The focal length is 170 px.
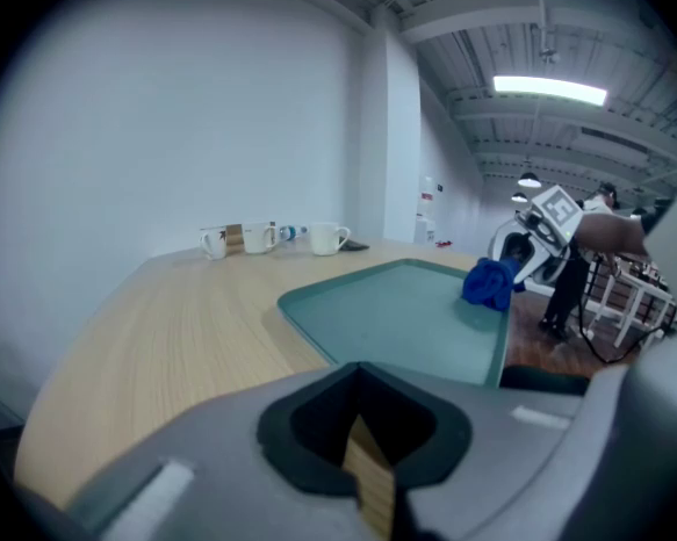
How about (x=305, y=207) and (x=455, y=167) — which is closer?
(x=305, y=207)

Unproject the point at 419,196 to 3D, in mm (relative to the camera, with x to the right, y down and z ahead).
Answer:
(809, -751, 1591)

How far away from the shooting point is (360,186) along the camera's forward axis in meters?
1.182

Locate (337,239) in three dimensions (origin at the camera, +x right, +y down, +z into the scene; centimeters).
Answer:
(-0.3, -8.7, 48.8)

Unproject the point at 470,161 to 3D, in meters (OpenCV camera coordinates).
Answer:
(2.909, -2.473, 2.965)

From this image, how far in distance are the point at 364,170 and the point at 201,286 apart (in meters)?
1.200

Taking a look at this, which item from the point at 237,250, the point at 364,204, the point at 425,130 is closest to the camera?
the point at 237,250

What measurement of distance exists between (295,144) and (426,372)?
1.095 m

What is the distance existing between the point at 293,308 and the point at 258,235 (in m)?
0.365

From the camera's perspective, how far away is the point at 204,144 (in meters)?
0.571

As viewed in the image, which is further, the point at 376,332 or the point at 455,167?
the point at 455,167

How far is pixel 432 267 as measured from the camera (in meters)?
0.371

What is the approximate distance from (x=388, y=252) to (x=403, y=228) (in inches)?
31.52

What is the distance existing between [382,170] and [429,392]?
4.030ft

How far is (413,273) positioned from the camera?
35.6cm

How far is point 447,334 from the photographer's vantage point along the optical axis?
0.571 ft

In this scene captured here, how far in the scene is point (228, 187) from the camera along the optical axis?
698mm

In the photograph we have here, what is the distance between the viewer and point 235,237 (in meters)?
0.702

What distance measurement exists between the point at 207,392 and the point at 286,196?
3.111ft

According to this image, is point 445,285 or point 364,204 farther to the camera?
point 364,204

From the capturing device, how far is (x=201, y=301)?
235 millimetres

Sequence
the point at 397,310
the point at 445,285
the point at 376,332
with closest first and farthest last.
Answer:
the point at 376,332, the point at 397,310, the point at 445,285

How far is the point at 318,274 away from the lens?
36.0cm
